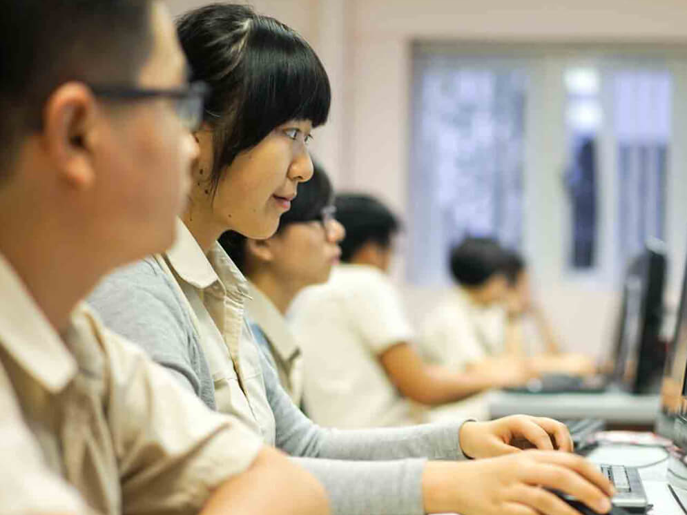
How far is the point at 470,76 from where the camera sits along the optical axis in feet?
18.3

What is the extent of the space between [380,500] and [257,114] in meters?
0.55

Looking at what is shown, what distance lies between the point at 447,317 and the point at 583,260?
126 cm

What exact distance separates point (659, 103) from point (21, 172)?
4.98 meters

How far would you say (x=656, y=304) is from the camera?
2928mm

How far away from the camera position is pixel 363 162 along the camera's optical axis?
18.2 feet

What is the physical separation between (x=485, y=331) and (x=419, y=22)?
1632mm

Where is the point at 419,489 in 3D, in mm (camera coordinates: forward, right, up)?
(1225, 86, -263)

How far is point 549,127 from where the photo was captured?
18.0ft

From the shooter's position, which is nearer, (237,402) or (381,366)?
(237,402)

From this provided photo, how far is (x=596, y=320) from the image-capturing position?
554 centimetres

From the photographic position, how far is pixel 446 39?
5.53m

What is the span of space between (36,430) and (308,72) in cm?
80

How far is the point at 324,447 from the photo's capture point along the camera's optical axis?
1.56 meters

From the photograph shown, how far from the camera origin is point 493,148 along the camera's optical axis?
554 cm

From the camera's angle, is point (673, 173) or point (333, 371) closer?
point (333, 371)

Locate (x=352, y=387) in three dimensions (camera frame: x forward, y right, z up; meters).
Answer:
(3.15, 0.03, -0.38)

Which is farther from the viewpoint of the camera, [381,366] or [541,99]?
[541,99]

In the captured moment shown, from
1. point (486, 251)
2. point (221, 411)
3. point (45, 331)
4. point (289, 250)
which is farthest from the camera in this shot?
point (486, 251)

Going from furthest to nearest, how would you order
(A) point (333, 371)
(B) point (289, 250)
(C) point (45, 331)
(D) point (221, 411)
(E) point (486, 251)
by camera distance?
(E) point (486, 251) > (A) point (333, 371) > (B) point (289, 250) > (D) point (221, 411) > (C) point (45, 331)

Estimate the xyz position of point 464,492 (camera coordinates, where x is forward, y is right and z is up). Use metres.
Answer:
(1.20, 0.13, -0.26)

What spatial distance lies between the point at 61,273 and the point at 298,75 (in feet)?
2.35

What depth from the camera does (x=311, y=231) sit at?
242 cm
